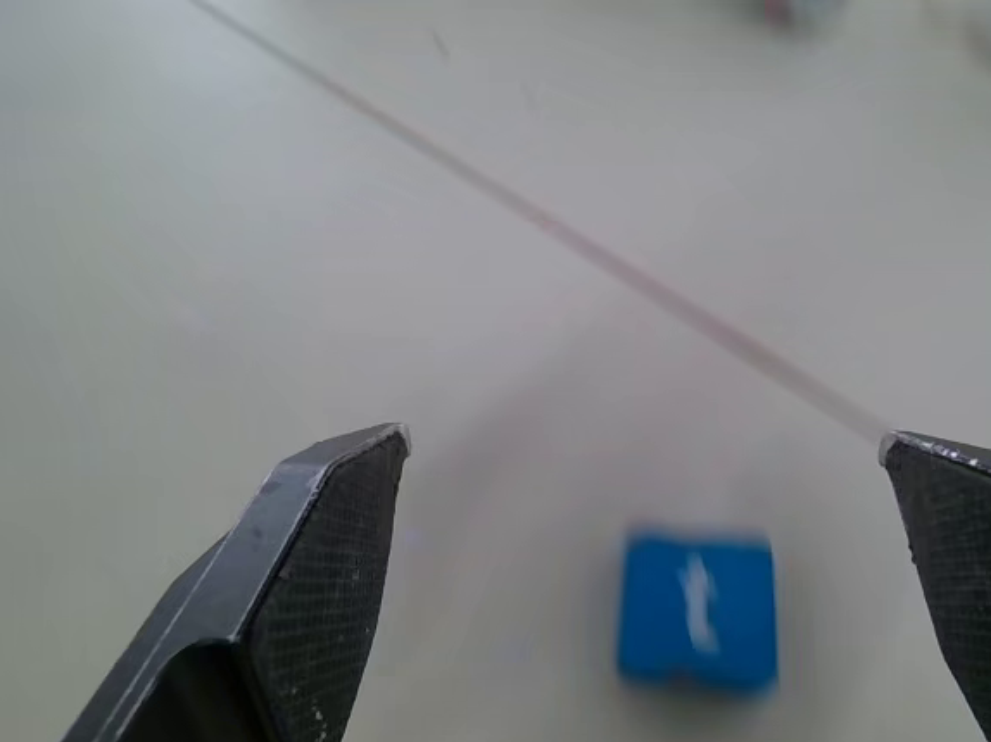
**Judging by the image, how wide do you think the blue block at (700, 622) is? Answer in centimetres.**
2.5 centimetres

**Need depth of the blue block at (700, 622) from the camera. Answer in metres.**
0.115 metres

